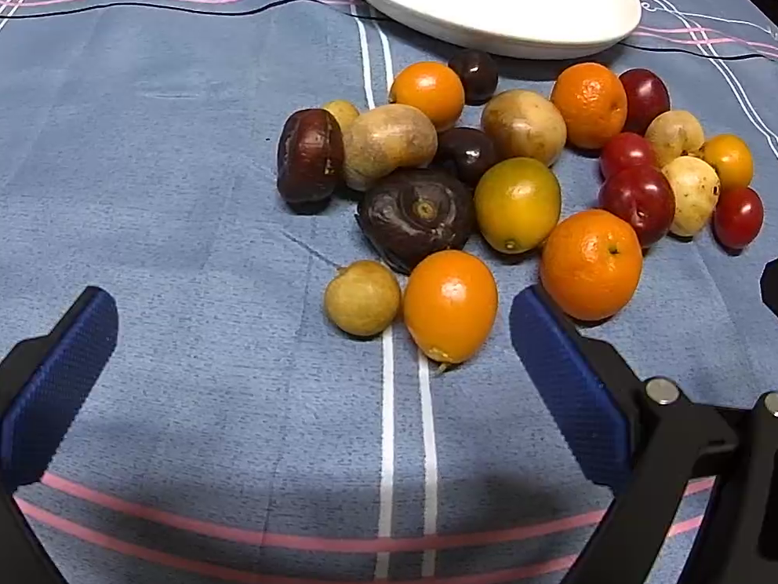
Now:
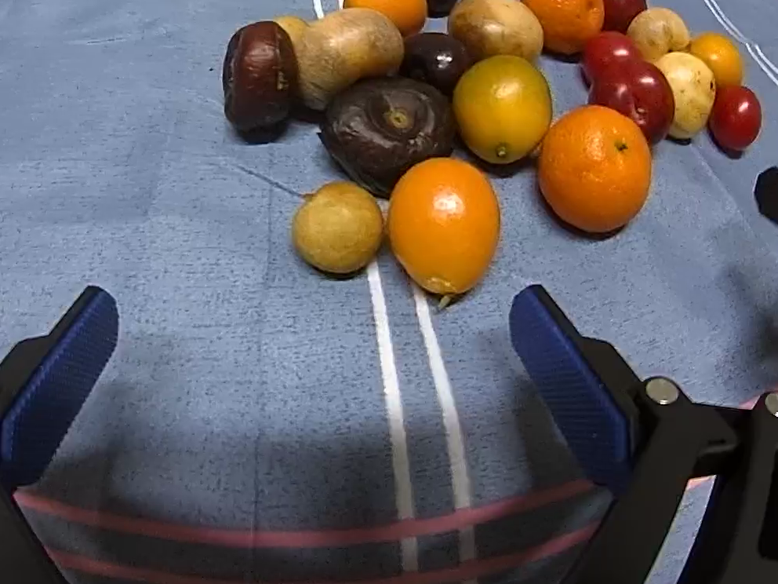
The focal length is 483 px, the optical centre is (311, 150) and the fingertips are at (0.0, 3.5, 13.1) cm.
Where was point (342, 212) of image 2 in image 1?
[367, 288]
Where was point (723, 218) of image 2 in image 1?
[709, 314]
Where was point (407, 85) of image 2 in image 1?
[437, 178]
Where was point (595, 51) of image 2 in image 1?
[613, 150]
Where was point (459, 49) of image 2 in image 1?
[488, 146]
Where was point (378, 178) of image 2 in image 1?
[401, 258]
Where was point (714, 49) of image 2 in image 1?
[726, 152]
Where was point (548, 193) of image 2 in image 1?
[546, 283]
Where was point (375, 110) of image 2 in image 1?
[405, 200]
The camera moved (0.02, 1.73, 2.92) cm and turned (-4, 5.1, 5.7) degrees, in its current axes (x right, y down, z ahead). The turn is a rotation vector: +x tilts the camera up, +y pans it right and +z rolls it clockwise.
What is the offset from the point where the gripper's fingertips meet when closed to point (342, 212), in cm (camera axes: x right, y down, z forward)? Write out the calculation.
Same point in image 1: (367, 288)
Lens distortion: too large to triangulate
Depth ≈ 13.6 cm
Right of the camera = (x − centre x) × depth / focal length = (342 − 311) × 13.6 / 483 = 0.9 cm
Down from the camera = (y − centre y) × depth / focal length = (212 − 150) × 13.6 / 483 = 1.7 cm
Offset = (right, down, depth) − fingertips = (0.9, 1.7, 13.6) − (0.0, 3.5, 13.1) = (0.9, -1.8, 0.5) cm
Is that point where the fingertips would close? maybe
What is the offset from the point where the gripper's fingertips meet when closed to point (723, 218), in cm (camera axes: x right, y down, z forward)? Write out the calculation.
Same point in image 1: (709, 314)
Lens distortion: too large to triangulate
Depth ≈ 14.6 cm
Right of the camera ≈ 17.3 cm
Down from the camera ≈ 2.8 cm
Offset = (right, down, depth) − fingertips = (17.3, 2.8, 14.6) − (0.0, 3.5, 13.1) = (17.3, -0.7, 1.5) cm
Is that point where the fingertips would close? no
